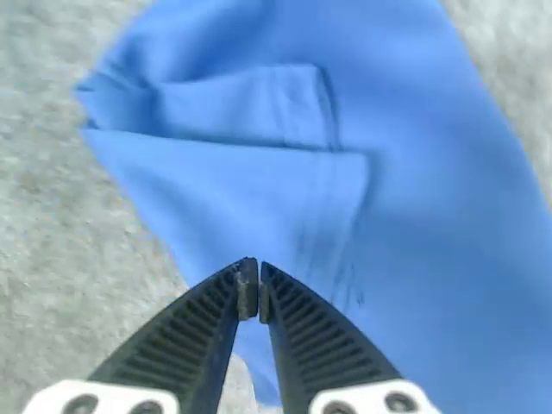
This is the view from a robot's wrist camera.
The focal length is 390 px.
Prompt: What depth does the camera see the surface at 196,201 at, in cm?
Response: 15.4 cm

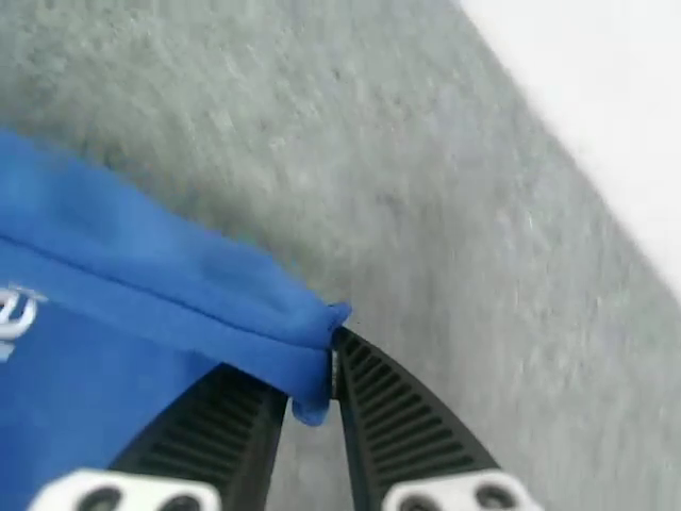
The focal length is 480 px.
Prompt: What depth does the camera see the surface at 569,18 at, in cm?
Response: 20.9 cm

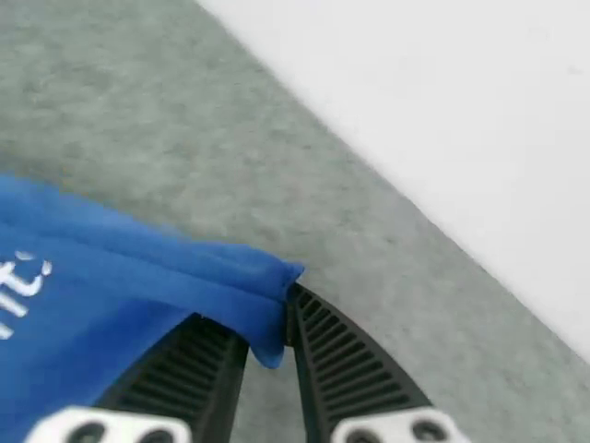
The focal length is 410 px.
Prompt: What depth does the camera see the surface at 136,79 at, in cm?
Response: 22.5 cm

